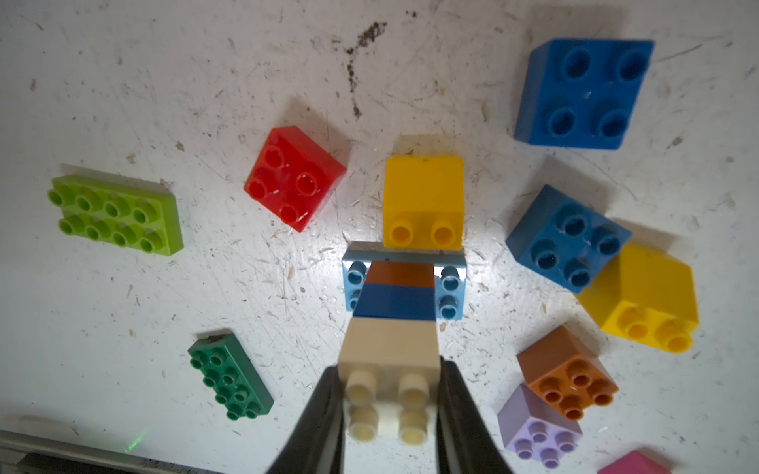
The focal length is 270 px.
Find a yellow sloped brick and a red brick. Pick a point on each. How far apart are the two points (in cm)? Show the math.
Yellow sloped brick: at (423, 192), depth: about 10.4 cm
Red brick: at (293, 178), depth: about 11.6 cm
Difference across the image: about 5.5 cm
Depth difference = 11.6 - 10.4 = 1.2 cm
Total distance = sqrt(difference across the image^2 + depth difference^2) = sqrt(5.5^2 + 1.2^2) = 5.6 cm
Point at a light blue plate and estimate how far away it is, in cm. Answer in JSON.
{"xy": [450, 283], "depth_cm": 13.4}
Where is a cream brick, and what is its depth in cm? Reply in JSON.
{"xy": [390, 348], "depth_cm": 7.7}
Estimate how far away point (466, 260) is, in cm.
14.2
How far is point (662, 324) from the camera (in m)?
0.110
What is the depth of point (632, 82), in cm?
8.9
